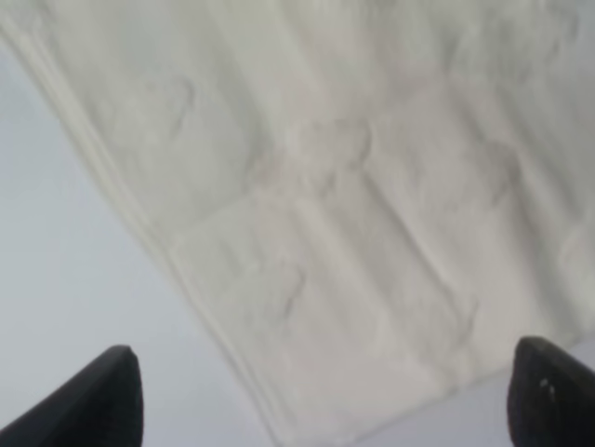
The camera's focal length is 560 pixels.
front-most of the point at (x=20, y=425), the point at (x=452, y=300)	point at (x=20, y=425)
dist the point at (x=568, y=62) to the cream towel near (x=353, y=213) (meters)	0.10
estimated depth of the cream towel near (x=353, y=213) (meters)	0.23
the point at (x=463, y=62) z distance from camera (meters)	0.21
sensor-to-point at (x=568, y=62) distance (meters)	0.21
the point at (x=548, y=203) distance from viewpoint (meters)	0.22
